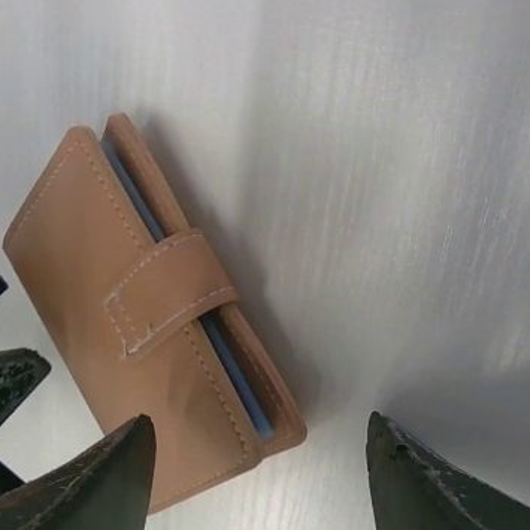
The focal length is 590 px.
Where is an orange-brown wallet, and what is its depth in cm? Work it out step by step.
Position in the image: (121, 296)
Edges: (55, 151), (231, 476)
Span in the image = √((231 - 55)² + (476 - 151)²) = 370 px
Physical span ≈ 10.4 cm
Distance from the camera = focal length · physical span / span in the image = 590 · 10.4 / 370 = 16.6 cm
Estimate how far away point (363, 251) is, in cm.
13.8
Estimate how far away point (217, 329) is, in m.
0.157
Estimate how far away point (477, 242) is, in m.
0.122
